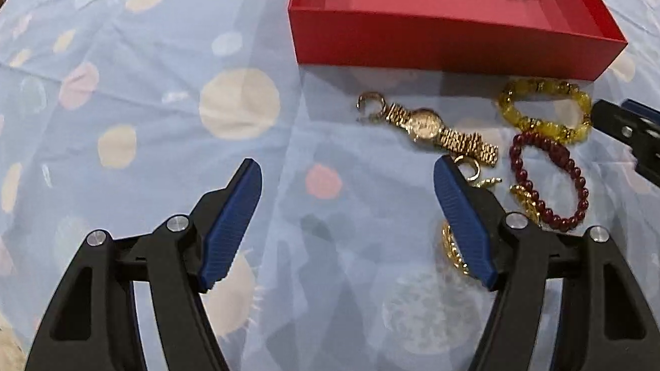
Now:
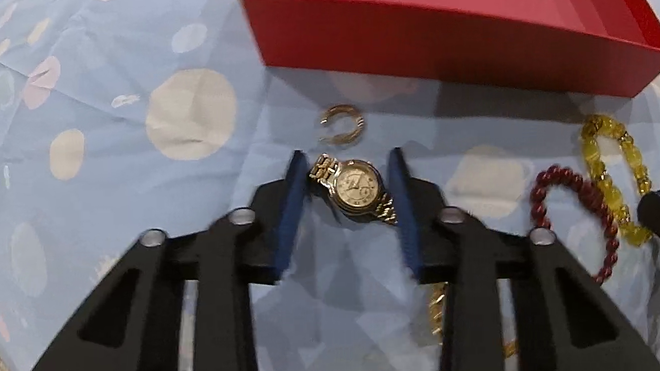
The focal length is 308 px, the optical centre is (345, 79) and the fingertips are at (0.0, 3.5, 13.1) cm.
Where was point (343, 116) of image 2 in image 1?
[371, 100]
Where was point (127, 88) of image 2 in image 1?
[175, 86]
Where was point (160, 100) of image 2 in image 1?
[210, 95]
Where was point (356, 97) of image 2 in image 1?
[373, 85]
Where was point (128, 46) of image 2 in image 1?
[169, 51]
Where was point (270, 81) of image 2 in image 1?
[304, 76]
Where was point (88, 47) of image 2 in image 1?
[126, 53]
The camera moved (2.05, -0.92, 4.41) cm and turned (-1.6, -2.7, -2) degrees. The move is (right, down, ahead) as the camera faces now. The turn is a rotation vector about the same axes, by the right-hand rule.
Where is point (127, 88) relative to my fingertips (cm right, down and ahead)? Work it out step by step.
In image 1: (175, 86)
Lens distortion: too large to triangulate
Depth by eye ≈ 14.5 cm
Right of the camera ≈ -12.5 cm
Down from the camera ≈ 0.6 cm
Offset = (right, down, depth) - fingertips = (-12.5, 0.6, 14.5) - (0.0, 3.5, 13.1) = (-12.5, -2.9, 1.4) cm
Is that point where the fingertips would close? no
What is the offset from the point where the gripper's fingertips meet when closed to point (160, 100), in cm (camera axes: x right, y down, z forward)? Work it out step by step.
In image 1: (210, 95)
Lens distortion: too large to triangulate
Depth by eye ≈ 14.2 cm
Right of the camera ≈ -9.8 cm
Down from the camera ≈ 1.1 cm
Offset = (right, down, depth) - fingertips = (-9.8, 1.1, 14.2) - (0.0, 3.5, 13.1) = (-9.8, -2.4, 1.1) cm
Is that point where the fingertips would close? no
